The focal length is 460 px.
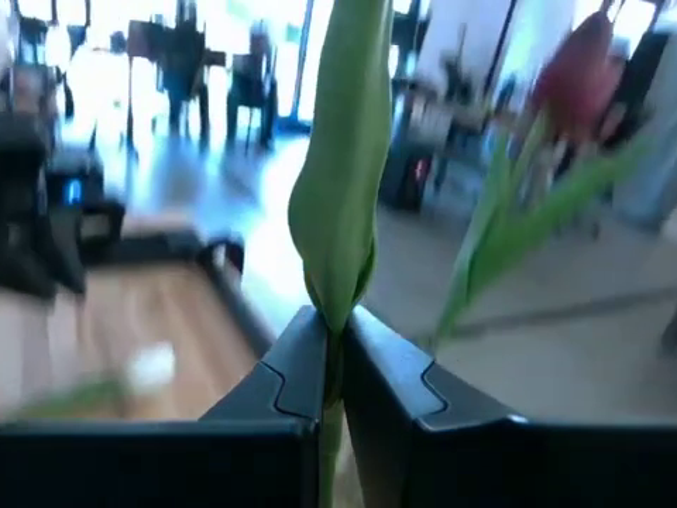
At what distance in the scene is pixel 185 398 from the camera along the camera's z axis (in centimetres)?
39.2

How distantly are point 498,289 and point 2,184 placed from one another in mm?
2637

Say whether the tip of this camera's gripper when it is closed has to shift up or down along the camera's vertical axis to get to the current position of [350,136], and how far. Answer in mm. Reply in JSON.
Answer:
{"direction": "up", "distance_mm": 41}

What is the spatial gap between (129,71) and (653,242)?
4.519 meters

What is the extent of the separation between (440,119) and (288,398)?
3717 mm

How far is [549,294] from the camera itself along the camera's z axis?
107.74 inches

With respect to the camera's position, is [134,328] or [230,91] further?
[230,91]

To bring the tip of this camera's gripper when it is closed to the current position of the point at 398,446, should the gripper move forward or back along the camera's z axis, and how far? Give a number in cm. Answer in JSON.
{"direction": "back", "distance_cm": 4.2}

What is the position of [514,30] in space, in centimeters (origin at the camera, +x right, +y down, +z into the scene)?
(136.1, -174.7, 368.2)

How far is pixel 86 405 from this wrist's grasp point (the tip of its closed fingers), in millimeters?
338

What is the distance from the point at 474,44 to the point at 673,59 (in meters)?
1.627

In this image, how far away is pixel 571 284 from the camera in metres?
2.920

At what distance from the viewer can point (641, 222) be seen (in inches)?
170.66

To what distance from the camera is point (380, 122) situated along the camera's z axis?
0.093 meters

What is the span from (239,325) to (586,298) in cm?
276.0

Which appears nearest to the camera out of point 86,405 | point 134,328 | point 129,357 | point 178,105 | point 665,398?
point 86,405

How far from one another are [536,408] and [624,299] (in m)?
1.457

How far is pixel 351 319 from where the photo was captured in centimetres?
9.6

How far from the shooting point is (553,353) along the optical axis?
218.5 centimetres

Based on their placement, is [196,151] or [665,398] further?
[196,151]

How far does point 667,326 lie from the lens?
242.3 centimetres

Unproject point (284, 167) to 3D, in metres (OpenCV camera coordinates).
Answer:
(-0.495, -0.778, 4.086)

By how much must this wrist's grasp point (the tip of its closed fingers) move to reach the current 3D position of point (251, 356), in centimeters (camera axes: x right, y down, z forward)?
(-9.0, 8.7, 35.4)

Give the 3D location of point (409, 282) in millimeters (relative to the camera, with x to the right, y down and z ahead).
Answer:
(378, 156, 2537)

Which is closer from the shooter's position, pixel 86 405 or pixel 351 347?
pixel 351 347

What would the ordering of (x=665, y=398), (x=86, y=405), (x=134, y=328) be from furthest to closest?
(x=665, y=398) > (x=134, y=328) > (x=86, y=405)

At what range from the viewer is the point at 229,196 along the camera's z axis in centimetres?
320.0
